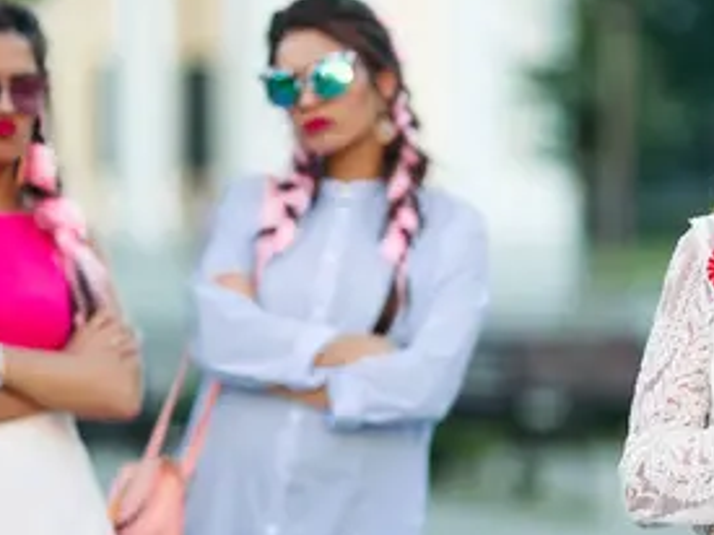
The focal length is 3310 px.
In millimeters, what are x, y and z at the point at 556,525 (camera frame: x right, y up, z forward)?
(1058, -1367, 17471)

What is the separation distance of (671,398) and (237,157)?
38887 mm

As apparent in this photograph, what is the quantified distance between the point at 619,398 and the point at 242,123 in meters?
23.2

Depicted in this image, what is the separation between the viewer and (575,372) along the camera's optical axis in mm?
20965

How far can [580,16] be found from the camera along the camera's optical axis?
42.6m

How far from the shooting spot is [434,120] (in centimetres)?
4219

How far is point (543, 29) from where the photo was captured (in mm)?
42724

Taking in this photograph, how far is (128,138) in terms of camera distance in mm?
45440

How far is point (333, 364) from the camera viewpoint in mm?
6565

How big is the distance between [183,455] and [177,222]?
127 ft

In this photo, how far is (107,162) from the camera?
153 feet

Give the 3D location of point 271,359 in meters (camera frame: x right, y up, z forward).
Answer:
(-0.17, -0.18, 6.54)

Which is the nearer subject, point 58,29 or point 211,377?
point 211,377

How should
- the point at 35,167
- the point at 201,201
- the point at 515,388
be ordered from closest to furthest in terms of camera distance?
the point at 35,167
the point at 515,388
the point at 201,201

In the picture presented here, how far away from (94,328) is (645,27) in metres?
67.0

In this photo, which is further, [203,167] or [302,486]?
[203,167]

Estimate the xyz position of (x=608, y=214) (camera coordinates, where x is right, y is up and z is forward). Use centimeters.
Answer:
(462, 98, 6064)

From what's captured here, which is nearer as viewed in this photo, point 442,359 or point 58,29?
point 442,359

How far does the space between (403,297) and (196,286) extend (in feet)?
1.40

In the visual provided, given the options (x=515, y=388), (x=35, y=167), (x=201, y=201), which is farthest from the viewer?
(x=201, y=201)

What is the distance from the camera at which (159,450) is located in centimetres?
652

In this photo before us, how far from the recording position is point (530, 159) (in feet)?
138

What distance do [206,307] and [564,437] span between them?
14660 mm
